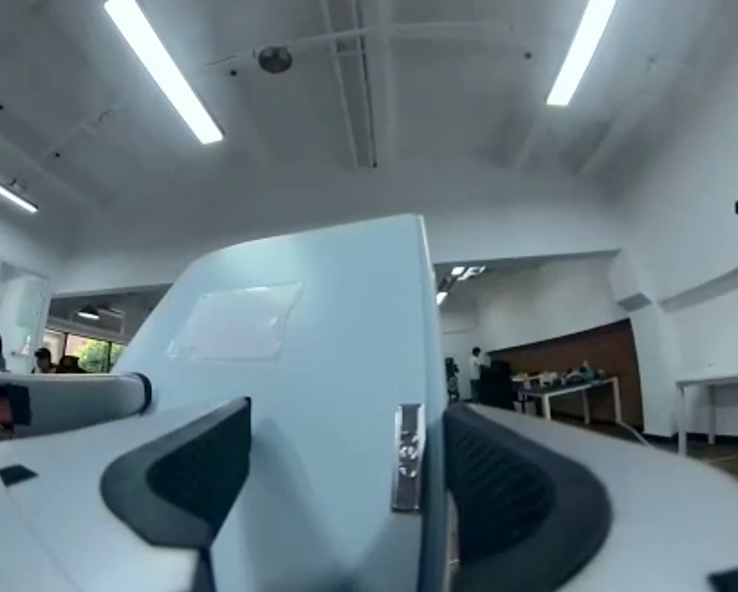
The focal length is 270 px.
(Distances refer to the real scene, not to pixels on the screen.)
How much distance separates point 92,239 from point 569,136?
706.4 cm

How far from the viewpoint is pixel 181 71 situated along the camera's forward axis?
3.687 ft

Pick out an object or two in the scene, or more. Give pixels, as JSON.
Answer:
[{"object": "small metal clip", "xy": [408, 461]}, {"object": "folder", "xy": [307, 403]}]

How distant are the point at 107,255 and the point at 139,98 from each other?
2.509 m

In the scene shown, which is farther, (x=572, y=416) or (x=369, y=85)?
(x=572, y=416)

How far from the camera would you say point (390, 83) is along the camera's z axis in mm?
1949

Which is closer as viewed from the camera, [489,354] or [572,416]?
[572,416]

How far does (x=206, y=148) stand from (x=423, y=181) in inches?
104.54

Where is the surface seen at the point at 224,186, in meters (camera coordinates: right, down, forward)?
(-1.896, -1.424, 3.095)

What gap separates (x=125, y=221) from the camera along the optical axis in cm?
313.9

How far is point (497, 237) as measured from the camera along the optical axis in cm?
272.1

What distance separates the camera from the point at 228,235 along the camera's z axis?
9.562ft

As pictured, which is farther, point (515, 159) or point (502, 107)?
point (515, 159)

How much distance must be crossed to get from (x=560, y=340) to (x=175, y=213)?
6.541m

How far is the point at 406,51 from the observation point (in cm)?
176.9

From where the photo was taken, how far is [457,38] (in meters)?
1.636

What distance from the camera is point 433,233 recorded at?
2771 mm

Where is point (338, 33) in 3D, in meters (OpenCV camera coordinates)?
(-0.154, -1.579, 1.203)
